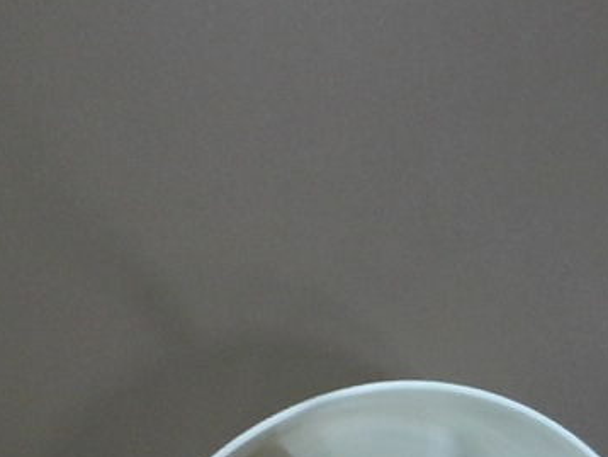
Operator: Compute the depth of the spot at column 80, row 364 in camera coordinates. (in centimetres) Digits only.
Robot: 19.8
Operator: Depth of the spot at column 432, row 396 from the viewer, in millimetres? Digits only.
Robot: 163
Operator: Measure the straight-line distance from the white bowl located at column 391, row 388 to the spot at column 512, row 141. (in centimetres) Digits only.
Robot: 8.9
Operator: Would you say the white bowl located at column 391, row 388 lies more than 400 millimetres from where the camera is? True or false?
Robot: False.
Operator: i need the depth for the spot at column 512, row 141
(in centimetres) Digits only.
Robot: 21.1
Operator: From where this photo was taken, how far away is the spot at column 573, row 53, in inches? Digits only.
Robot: 8.5
